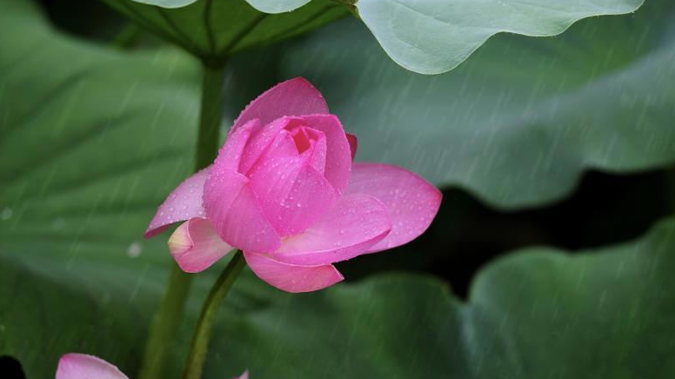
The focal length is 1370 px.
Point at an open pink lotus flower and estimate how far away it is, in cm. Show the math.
Pixel: (292, 196)
Edges: (160, 208), (436, 190)
Size in the image = sqrt((436 - 160)^2 + (208 - 190)^2) = 277 px
Actual size: about 16.0 cm
Distance = focal length * actual size / size in the image = 1370 * 16.0 / 277 = 79.1 cm
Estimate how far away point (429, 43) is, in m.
0.859
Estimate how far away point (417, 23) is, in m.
0.875
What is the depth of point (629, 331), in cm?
112.6
